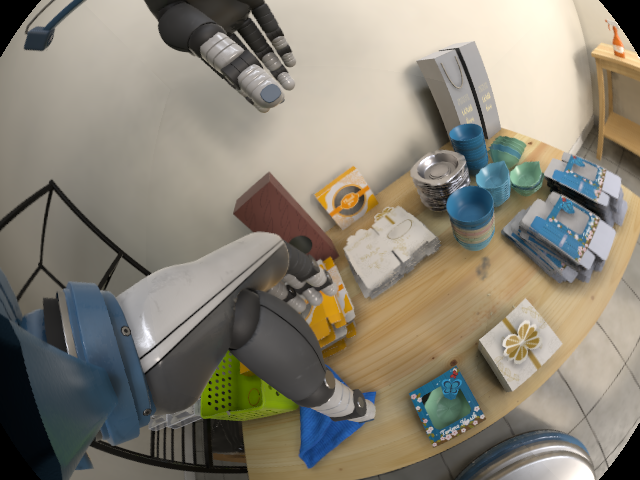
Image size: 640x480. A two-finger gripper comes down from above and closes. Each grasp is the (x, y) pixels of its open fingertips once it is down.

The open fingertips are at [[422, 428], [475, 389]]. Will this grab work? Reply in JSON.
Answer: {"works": true}

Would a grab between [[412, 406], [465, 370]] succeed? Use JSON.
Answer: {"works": true}

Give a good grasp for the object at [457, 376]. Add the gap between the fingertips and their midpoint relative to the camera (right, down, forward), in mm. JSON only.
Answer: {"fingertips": [[419, 421], [476, 389]], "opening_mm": 90, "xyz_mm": [172, 225, 204]}

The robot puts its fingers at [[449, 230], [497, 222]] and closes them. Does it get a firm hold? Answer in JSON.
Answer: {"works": true}

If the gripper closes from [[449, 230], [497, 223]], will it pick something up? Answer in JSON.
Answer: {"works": true}

